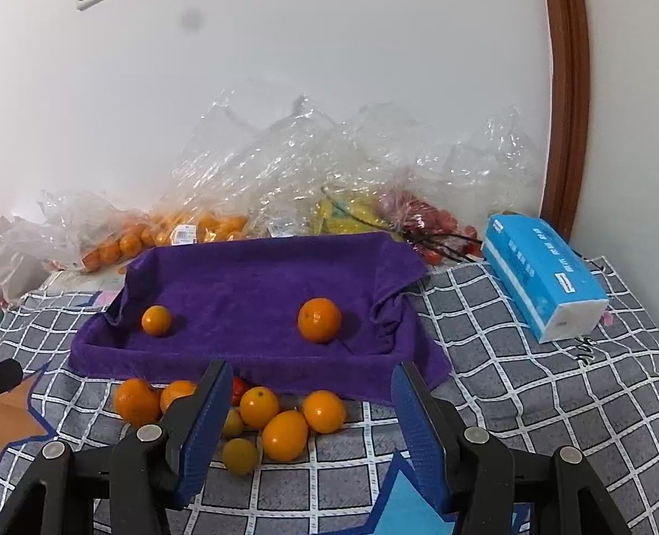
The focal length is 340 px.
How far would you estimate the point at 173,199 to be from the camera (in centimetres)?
49.2

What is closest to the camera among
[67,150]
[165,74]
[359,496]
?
[359,496]

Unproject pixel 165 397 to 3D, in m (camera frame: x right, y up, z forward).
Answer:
(-0.134, -0.107, 0.242)

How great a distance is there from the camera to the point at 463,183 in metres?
0.465

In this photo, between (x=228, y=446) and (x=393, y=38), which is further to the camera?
(x=393, y=38)

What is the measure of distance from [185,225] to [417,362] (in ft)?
1.319

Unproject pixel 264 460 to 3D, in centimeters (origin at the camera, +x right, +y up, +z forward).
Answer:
(-4.7, -14.5, 22.3)

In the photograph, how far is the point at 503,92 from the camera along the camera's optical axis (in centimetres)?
46.7

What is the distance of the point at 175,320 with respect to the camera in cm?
36.1

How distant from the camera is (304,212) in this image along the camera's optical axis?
0.458 meters

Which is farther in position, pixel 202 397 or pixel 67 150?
pixel 67 150

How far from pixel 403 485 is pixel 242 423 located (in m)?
0.132

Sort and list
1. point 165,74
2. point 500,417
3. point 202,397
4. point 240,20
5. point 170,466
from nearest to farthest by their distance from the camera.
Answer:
1. point 170,466
2. point 202,397
3. point 500,417
4. point 240,20
5. point 165,74

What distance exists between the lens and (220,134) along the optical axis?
441 mm

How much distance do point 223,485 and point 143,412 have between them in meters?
0.092

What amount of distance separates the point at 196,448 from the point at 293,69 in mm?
521

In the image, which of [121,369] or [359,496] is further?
[121,369]

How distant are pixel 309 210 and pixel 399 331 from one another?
9.14 inches

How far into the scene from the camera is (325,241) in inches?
16.92

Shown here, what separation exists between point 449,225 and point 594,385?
28.2 centimetres

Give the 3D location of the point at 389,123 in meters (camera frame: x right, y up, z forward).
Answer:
(0.069, 0.164, 0.359)

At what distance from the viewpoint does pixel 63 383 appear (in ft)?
0.881

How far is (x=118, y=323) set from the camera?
32.6cm
